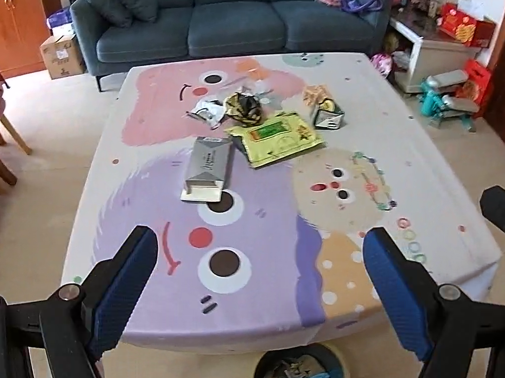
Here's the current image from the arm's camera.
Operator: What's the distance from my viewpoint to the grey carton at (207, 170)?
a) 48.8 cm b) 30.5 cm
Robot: a)
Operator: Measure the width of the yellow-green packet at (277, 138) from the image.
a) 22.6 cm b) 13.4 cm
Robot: b)
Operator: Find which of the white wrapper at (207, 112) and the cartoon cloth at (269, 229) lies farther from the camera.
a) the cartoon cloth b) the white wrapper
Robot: b)
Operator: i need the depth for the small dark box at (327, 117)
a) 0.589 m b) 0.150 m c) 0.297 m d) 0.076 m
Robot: a)
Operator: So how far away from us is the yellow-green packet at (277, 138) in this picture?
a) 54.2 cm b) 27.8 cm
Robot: a)
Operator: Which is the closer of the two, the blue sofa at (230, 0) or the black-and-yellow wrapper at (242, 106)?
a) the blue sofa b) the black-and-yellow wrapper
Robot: b)
